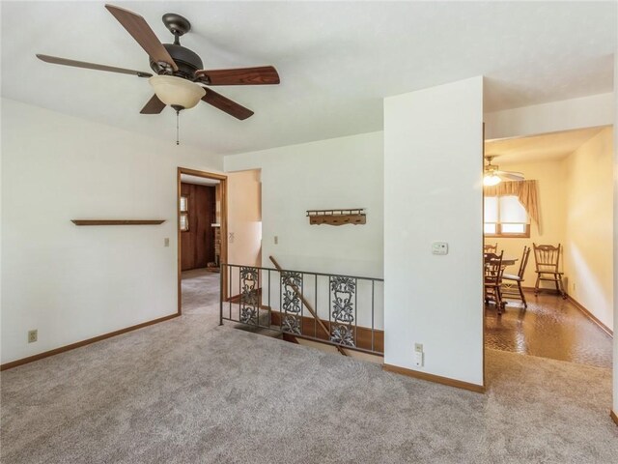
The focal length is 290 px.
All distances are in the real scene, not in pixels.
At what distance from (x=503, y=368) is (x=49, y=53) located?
4415mm

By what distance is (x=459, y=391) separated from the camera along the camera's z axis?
229 cm

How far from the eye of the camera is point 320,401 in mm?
2188

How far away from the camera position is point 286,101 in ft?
8.69

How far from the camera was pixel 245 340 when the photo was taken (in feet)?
10.9

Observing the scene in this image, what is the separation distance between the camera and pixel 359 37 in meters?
1.74

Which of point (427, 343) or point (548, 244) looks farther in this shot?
point (548, 244)

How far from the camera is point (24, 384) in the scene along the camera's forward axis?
7.89ft

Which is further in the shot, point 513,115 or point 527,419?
point 513,115

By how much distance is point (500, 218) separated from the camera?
6320mm

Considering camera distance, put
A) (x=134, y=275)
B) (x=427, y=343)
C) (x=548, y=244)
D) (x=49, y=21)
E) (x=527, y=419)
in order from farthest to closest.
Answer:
1. (x=548, y=244)
2. (x=134, y=275)
3. (x=427, y=343)
4. (x=527, y=419)
5. (x=49, y=21)

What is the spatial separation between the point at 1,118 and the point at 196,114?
5.52ft

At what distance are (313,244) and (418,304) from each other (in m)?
1.93

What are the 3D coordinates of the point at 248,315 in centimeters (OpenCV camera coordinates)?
(-82, 113, 387)

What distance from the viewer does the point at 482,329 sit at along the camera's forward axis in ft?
7.49

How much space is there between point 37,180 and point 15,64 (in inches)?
46.7

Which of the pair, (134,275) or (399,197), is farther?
(134,275)

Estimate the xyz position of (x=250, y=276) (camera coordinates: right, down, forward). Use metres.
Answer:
(-0.79, 0.61, 3.87)

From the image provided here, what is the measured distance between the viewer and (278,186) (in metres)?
4.44

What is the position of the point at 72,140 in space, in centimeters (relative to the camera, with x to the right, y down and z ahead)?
(-255, -99, 308)

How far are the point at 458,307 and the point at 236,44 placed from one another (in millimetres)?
2538

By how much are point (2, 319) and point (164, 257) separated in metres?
1.65

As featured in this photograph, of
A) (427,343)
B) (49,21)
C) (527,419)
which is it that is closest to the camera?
(49,21)
